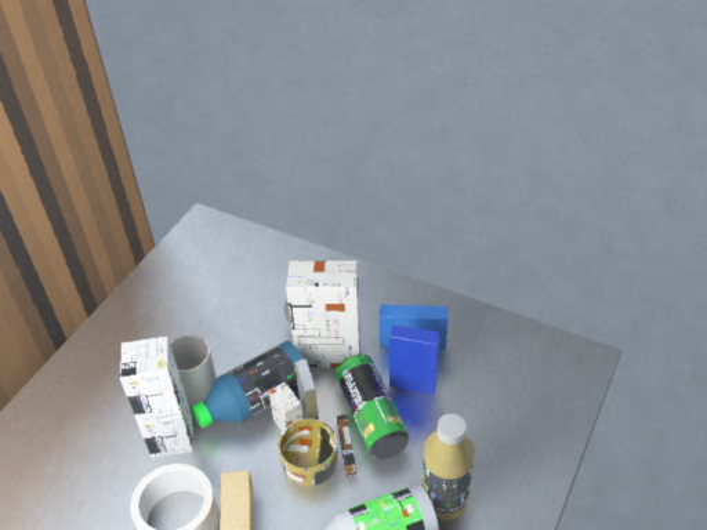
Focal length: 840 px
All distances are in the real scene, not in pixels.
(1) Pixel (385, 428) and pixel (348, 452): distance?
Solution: 2 inches.
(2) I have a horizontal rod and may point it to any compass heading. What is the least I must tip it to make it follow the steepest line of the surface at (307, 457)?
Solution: 0 degrees.
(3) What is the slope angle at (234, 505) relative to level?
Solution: 0 degrees.
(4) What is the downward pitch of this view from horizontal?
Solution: 46 degrees.
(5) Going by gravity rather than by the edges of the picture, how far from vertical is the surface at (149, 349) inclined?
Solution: 90 degrees.
